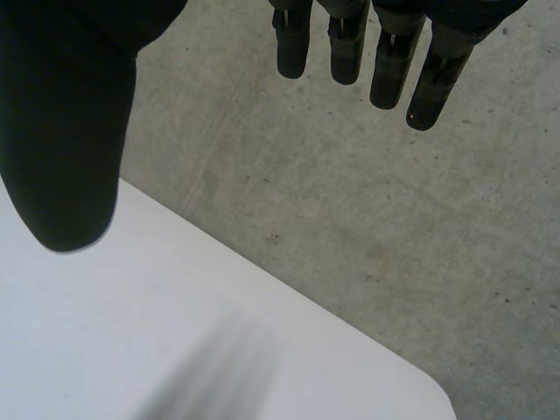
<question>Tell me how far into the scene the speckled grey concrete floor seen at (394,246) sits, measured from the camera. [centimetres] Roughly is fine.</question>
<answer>66 centimetres</answer>
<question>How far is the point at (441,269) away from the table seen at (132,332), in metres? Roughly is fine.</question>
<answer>0.54 metres</answer>
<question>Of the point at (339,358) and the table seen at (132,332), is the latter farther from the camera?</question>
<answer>no</answer>
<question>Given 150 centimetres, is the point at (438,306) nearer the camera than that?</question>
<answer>yes</answer>
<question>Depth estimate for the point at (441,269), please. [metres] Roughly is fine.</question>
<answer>0.64 metres</answer>
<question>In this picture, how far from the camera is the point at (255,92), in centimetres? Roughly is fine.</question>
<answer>68 centimetres</answer>
